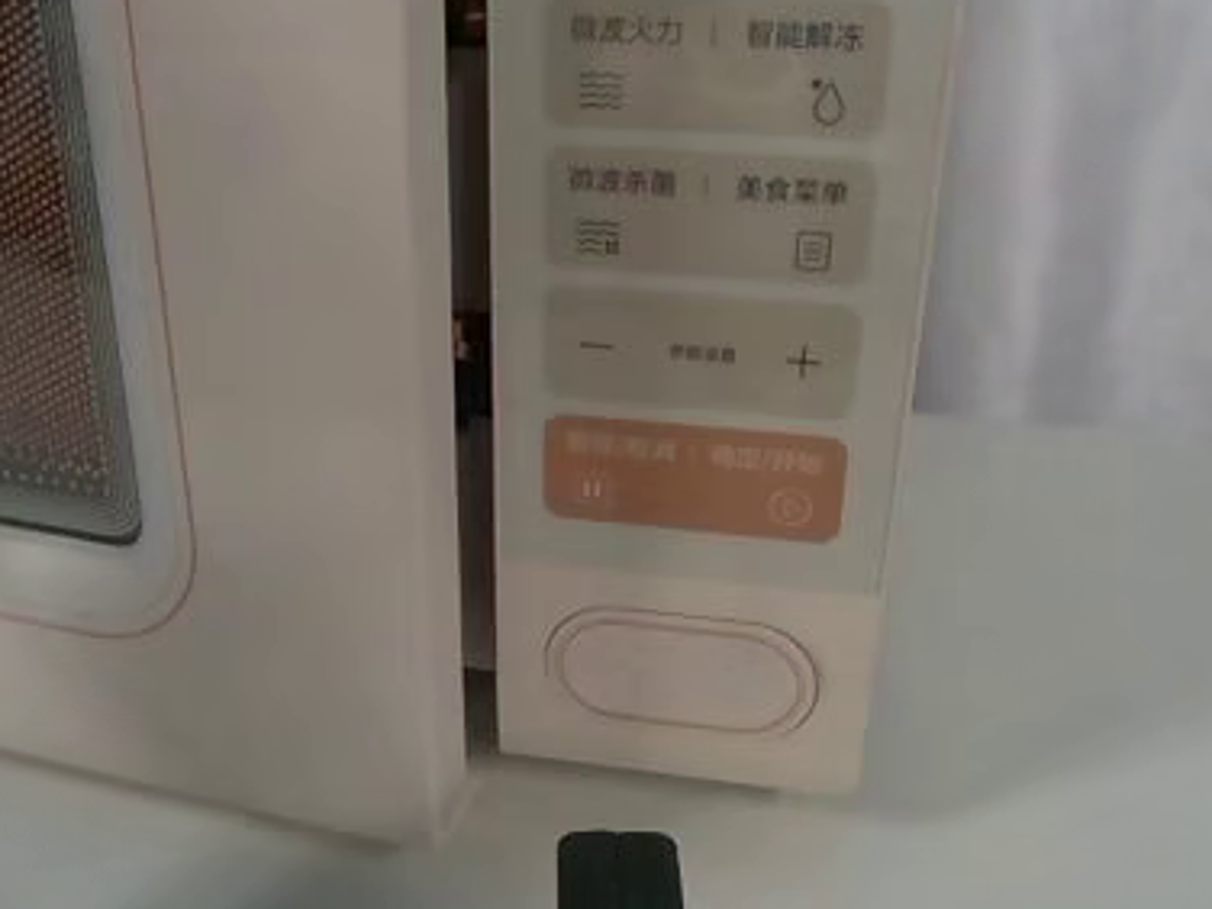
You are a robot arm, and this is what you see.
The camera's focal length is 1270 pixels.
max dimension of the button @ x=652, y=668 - 5.7 cm.
